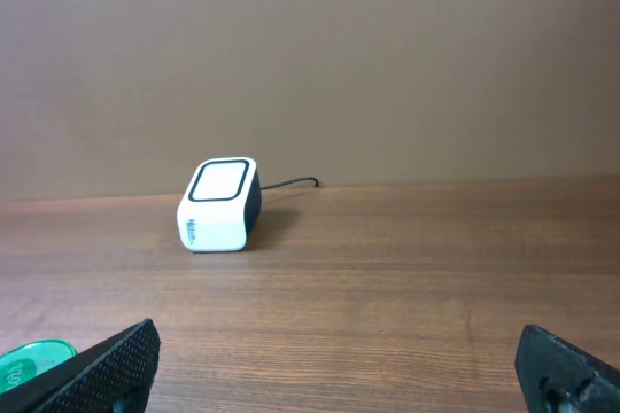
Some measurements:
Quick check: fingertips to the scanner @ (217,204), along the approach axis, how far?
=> 35.7 centimeters
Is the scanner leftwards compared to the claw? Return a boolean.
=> true
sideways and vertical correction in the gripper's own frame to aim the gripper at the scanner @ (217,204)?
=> 15.5 centimeters to the left; 12.5 centimeters down
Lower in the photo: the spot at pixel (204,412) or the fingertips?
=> the spot at pixel (204,412)
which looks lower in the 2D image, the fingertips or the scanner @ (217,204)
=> the fingertips
